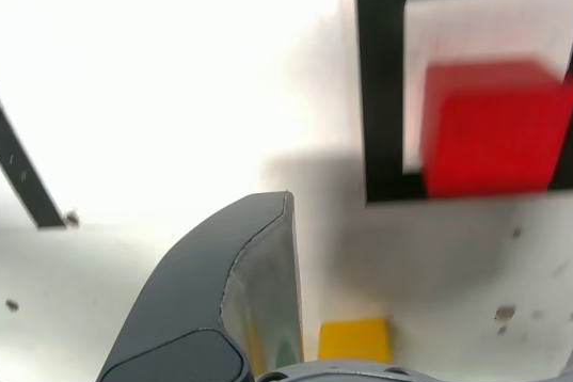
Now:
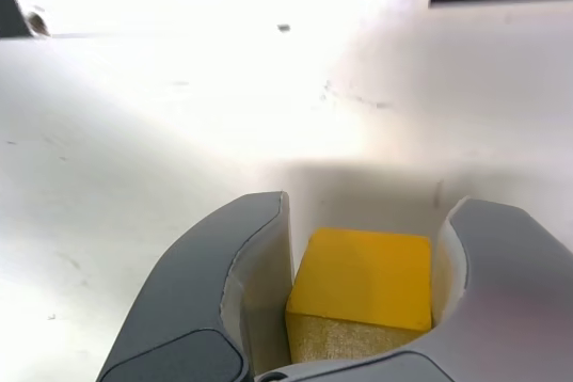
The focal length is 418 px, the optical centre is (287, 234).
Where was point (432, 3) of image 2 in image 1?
[368, 204]
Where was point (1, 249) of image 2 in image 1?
[33, 367]
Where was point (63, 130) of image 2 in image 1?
[92, 285]
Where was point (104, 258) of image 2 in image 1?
hidden
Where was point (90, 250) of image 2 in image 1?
hidden
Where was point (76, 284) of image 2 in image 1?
out of view
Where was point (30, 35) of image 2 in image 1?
[66, 228]
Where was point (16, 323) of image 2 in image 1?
out of view
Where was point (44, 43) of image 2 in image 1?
[77, 231]
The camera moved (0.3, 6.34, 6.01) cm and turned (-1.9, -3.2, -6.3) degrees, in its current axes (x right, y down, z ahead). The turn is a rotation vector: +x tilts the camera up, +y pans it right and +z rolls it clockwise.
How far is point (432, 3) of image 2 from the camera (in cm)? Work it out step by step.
Same point in image 1: (368, 204)
Lens distortion: small
Corrected for the turn = (368, 204) rotated by (1.9, 3.2, 6.3) degrees = (396, 200)
Shift in y = 200 − 3 = 197 px
Pixels from centre = 200 − 234 = -34 px
Depth = (focal length × move down − pixels from centre × move ahead) ÷ shift = (418 × 6.34 − (-34) × 6.01) ÷ 197 = (2650.12 − (-204.34)) ÷ 197 = 2854.46 ÷ 197 = 14.5 cm
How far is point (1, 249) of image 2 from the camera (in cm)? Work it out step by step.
Same point in image 1: (33, 367)
Lens distortion: small
Corrected for the turn = (33, 367) rotated by (1.9, 3.2, 6.3) degrees = (54, 322)
Shift in y = 322 − 249 = 73 px
Pixels from centre = 322 − 234 = 88 px
Depth = (focal length × move down − pixels from centre × move ahead) ÷ shift = (418 × 6.34 − 88 × 6.01) ÷ 73 = (2650.12 − 528.88) ÷ 73 = 2121.24 ÷ 73 = 29.1 cm
